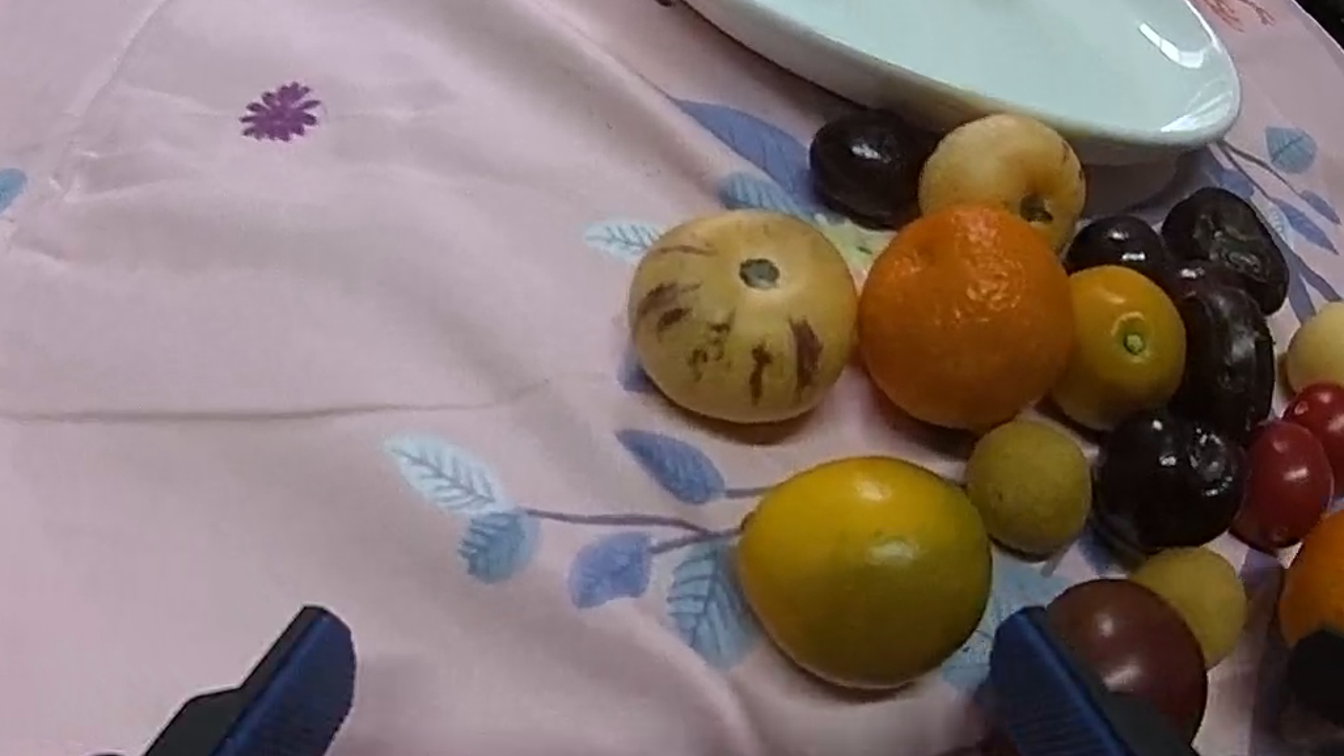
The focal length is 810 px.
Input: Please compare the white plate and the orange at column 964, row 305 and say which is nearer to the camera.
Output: orange
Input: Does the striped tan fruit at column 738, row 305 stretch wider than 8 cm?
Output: No.
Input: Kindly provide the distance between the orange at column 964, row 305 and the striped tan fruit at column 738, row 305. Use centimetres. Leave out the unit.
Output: 4.3
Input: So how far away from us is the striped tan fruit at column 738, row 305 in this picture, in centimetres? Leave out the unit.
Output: 14.6
